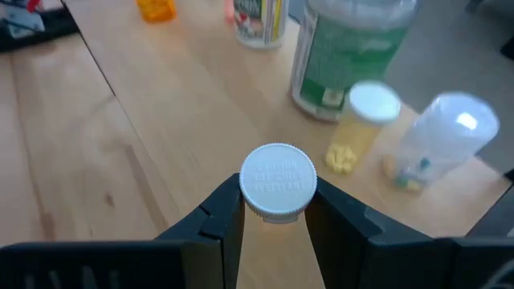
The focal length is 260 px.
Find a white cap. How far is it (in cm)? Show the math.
Pixel: (279, 181)
Endpoints: (245, 158), (307, 204)
Size in pixels = √((307 - 245)² + (204 - 158)²) = 77 px
True size ≈ 2.6 cm
Depth = focal length · true size / size in pixels = 260 · 2.6 / 77 = 8.8 cm
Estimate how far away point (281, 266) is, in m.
0.15
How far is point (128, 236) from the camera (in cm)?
28.9
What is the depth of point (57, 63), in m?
0.44
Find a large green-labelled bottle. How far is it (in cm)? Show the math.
Pixel: (344, 55)
Endpoints: (297, 46), (388, 63)
Size in pixels = √((388 - 297)² + (63 - 46)²) = 93 px
True size ≈ 5.6 cm
Depth = focal length · true size / size in pixels = 260 · 5.6 / 93 = 15.7 cm
